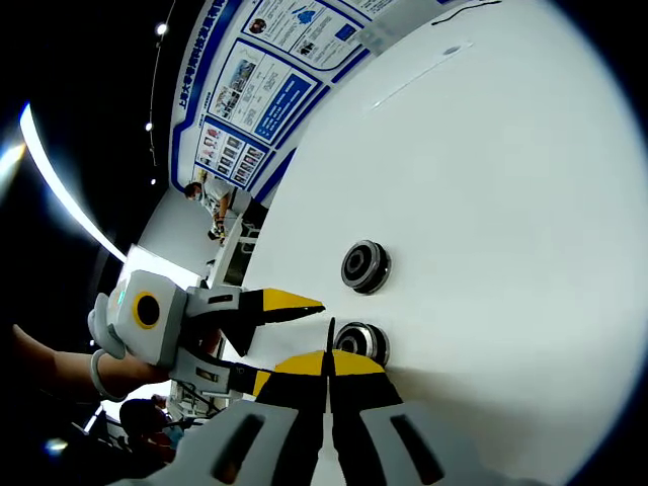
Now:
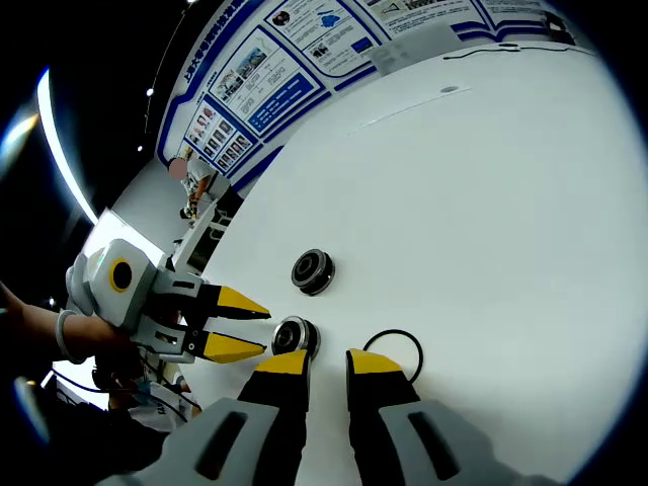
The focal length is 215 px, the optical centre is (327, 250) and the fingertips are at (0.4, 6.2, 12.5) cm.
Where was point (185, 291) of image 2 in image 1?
[223, 305]
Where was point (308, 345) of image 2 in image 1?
[378, 354]
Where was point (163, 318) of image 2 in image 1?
[203, 345]
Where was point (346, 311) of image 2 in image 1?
[415, 306]
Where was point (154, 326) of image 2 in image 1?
[193, 361]
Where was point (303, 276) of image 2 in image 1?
[356, 275]
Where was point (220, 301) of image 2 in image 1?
[265, 306]
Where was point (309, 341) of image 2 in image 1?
[378, 350]
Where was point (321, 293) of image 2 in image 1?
[380, 289]
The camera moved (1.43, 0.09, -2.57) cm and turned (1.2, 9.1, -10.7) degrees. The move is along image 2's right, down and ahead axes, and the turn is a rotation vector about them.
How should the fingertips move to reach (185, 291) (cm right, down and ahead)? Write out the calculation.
Match in image 1: (223, 305)
Lens distortion: too large to triangulate
Depth by eye ≈ 16.2 cm
Right of the camera ≈ -13.0 cm
Down from the camera ≈ 3.7 cm
From the fingertips = (right, down, depth) - fingertips = (-13.0, 3.7, 16.2) - (0.4, 6.2, 12.5) = (-13.4, -2.5, 3.7) cm
Between the fingers? no
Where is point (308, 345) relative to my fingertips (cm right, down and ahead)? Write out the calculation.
Match in image 1: (378, 354)
Lens distortion: too large to triangulate
Depth by eye ≈ 15.4 cm
Right of the camera ≈ -1.5 cm
Down from the camera ≈ 7.4 cm
From the fingertips = (right, down, depth) - fingertips = (-1.5, 7.4, 15.4) - (0.4, 6.2, 12.5) = (-1.9, 1.2, 2.9) cm
Between the fingers? no
